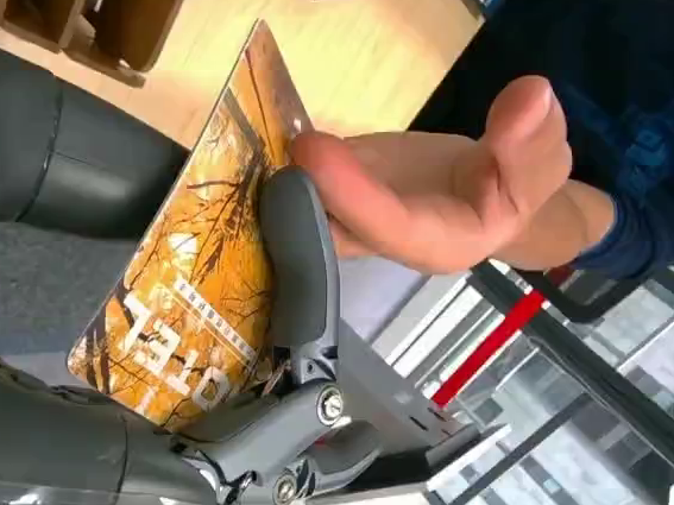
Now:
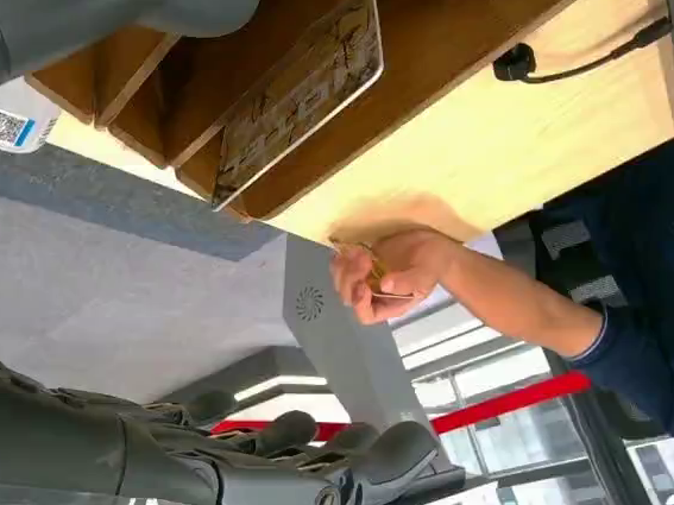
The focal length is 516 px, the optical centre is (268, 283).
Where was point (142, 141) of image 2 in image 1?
[32, 34]
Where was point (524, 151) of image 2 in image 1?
[374, 80]
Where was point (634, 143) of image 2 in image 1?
[456, 51]
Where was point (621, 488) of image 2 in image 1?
[633, 418]
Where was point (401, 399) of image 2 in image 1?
[393, 395]
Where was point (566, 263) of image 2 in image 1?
hidden
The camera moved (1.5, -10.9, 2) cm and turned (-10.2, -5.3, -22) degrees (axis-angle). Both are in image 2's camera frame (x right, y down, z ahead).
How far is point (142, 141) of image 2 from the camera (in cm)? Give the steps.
Match in image 1: (32, 34)
Lens distortion: small
Without the rotation = (32, 34) rotated by (10.2, 5.3, 22) degrees = (198, -151)
Parallax in y = -151 - 141 = -292 px
Pixels from centre = -151 - 283 = -434 px
Depth = (focal length · move down - pixels from centre · move ahead) / parallax = (516 · (-10.9) - (-434) · 2) / (-292) = (-5624.4 - (-868)) / (-292) = -4756.4 / (-292) = 16.3 cm
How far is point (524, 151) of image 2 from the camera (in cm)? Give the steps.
Match in image 1: (374, 80)
Lens distortion: small
Without the rotation = (374, 80) rotated by (10.2, 5.3, 22) degrees = (531, 32)
Parallax in y = 32 - 151 = -119 px
Pixels from centre = 32 - 283 = -251 px
Depth = (focal length · move down - pixels from centre · move ahead) / parallax = (516 · (-10.9) - (-251) · 2) / (-119) = (-5624.4 - (-502)) / (-119) = -5122.4 / (-119) = 43.0 cm
